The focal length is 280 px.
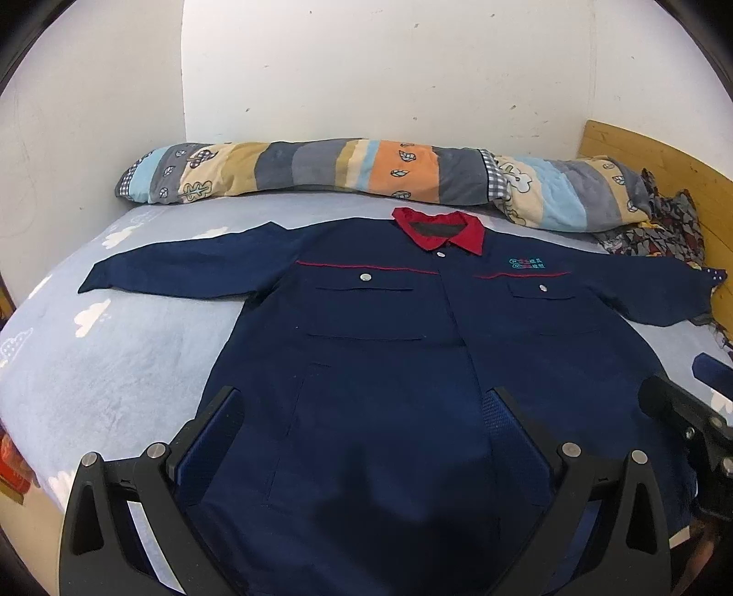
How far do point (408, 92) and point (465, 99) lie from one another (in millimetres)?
221

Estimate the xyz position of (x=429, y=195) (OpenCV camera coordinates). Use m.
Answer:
(0.185, -0.320, 0.744)

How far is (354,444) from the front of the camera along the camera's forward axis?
207mm

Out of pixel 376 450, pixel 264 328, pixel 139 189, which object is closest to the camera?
pixel 376 450

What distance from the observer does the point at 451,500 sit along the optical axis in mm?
167

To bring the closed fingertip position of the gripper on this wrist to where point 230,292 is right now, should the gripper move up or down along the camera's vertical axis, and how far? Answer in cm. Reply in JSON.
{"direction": "up", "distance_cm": 5.6}

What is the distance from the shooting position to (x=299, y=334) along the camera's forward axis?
0.301 metres

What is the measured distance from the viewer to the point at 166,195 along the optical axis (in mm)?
773

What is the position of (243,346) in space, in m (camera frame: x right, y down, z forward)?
(-0.127, 0.040, 0.280)

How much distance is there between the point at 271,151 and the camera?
758 mm

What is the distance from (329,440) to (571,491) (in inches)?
7.55

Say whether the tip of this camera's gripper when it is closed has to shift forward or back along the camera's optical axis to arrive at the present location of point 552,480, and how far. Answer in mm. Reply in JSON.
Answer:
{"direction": "back", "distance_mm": 77}

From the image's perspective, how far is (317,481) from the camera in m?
0.181

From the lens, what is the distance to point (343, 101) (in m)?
0.881

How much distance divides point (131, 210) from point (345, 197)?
83.5 centimetres

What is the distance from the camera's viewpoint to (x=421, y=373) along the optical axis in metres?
0.266

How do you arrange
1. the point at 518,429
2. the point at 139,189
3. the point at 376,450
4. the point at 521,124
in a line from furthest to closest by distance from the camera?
the point at 521,124 → the point at 139,189 → the point at 376,450 → the point at 518,429

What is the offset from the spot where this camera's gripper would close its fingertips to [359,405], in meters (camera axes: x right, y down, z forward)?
(-0.003, 0.050, 0.107)

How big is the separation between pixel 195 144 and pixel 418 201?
0.860 m

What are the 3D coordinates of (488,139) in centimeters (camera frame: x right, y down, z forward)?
(49.7, -67.3, 90.8)

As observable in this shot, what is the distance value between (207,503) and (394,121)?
1.185 m

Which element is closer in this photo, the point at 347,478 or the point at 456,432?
the point at 347,478

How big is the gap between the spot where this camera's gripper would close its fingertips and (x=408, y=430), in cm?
11.7

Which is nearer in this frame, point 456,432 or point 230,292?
point 456,432

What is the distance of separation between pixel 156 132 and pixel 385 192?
0.929 m

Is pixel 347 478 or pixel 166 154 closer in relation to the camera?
pixel 347 478

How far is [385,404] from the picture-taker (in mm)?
238
